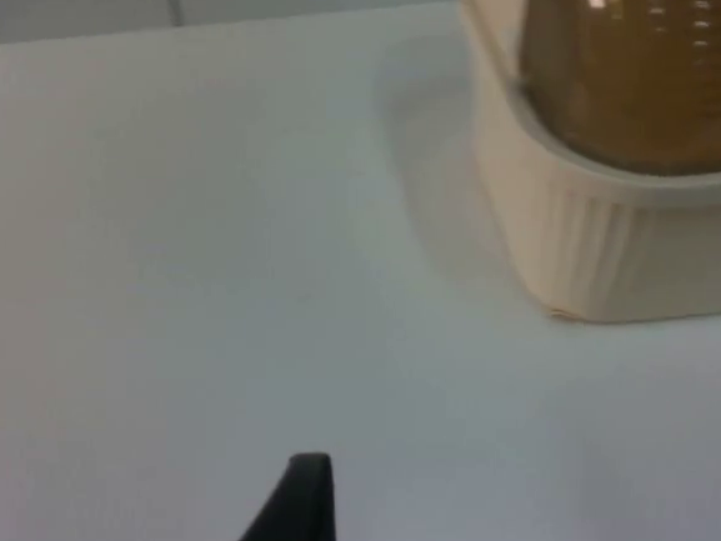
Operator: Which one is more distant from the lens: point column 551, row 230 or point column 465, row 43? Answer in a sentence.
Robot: Between point column 551, row 230 and point column 465, row 43, the more distant from the lens is point column 465, row 43.
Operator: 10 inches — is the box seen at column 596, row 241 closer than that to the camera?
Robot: No
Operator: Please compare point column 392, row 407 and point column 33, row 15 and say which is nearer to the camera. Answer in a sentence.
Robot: Between point column 33, row 15 and point column 392, row 407, the nearer to the camera turns out to be point column 392, row 407.
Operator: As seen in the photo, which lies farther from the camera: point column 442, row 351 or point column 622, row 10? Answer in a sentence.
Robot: Between point column 622, row 10 and point column 442, row 351, the one that lies farther from the camera is point column 442, row 351.
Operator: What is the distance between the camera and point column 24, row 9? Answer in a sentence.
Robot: Looking through the camera, point column 24, row 9 is about 28.1 inches away.
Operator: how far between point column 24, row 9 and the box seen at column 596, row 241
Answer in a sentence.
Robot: The vector from point column 24, row 9 to the box seen at column 596, row 241 has a length of 22.4 inches.
